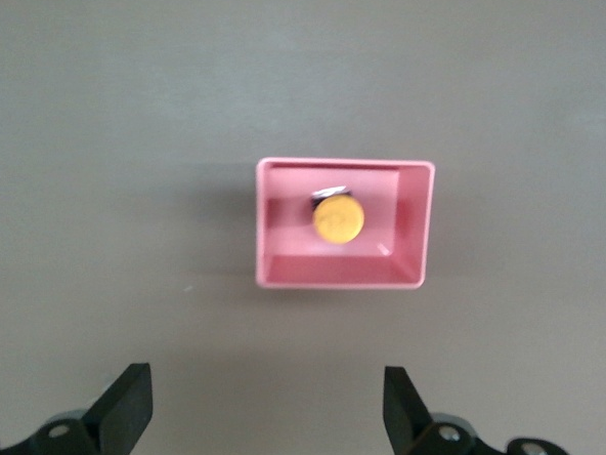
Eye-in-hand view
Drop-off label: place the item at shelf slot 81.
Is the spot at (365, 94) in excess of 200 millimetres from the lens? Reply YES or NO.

YES

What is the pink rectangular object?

A shallow plastic tray or box

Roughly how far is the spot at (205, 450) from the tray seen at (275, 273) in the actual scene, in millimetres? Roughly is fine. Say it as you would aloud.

two hundred forty-five millimetres

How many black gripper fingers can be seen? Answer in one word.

Two

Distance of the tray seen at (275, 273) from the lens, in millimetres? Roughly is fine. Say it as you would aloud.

three hundred sixty-three millimetres

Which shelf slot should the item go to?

The item should go to shelf slot 81.

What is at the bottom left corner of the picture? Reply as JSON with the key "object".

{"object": "black gripper finger"}

